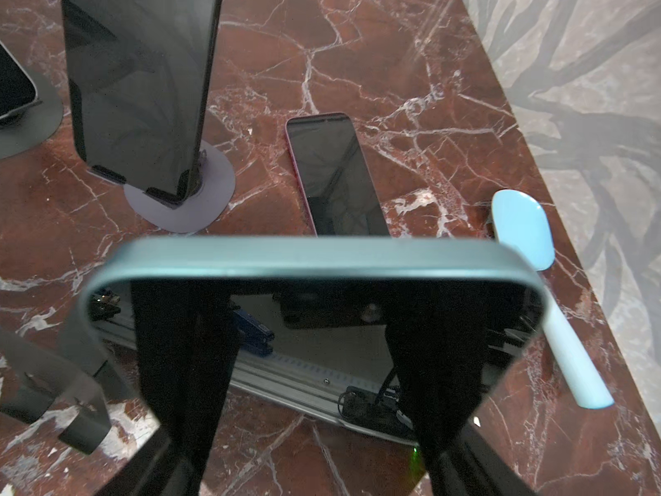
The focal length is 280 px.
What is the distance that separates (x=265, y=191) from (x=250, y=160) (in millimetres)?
31

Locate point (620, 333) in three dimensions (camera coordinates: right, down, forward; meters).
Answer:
(0.354, 0.098, 0.358)

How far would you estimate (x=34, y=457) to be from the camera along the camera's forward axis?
16.3cm

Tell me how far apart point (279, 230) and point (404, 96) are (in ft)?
0.72

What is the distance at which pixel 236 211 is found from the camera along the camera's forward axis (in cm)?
23.9

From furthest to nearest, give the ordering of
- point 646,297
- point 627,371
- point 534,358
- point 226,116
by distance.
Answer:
point 646,297
point 627,371
point 534,358
point 226,116

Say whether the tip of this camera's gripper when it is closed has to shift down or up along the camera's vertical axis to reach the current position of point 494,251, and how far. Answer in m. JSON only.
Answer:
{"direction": "up", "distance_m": 0.050}

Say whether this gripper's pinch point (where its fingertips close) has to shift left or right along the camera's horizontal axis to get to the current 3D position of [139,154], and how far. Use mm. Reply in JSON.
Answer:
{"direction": "left", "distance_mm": 110}

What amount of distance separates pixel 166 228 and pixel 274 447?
0.580 ft

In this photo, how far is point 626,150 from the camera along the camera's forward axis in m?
0.33

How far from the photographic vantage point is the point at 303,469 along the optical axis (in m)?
0.20

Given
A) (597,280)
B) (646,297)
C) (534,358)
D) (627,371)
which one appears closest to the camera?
(534,358)

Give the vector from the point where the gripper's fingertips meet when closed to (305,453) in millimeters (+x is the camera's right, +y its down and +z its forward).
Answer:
(-15, 91, 109)

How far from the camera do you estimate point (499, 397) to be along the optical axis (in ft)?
0.86

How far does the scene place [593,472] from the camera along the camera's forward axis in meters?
0.27

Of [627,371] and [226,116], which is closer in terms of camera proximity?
[226,116]

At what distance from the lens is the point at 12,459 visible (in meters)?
0.16

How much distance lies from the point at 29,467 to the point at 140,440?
60 mm

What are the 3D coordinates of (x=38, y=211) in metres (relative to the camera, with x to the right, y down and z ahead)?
(-0.219, -0.026, 0.197)

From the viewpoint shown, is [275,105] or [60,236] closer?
[60,236]

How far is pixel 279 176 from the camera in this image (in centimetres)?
25.9

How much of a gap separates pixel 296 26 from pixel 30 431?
403 millimetres

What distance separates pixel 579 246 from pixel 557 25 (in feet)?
0.88

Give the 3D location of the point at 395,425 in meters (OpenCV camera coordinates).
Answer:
(0.017, 0.045, 0.076)

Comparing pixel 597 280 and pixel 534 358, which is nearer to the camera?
pixel 534 358

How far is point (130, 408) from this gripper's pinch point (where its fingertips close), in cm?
16.6

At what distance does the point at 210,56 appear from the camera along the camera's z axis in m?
0.13
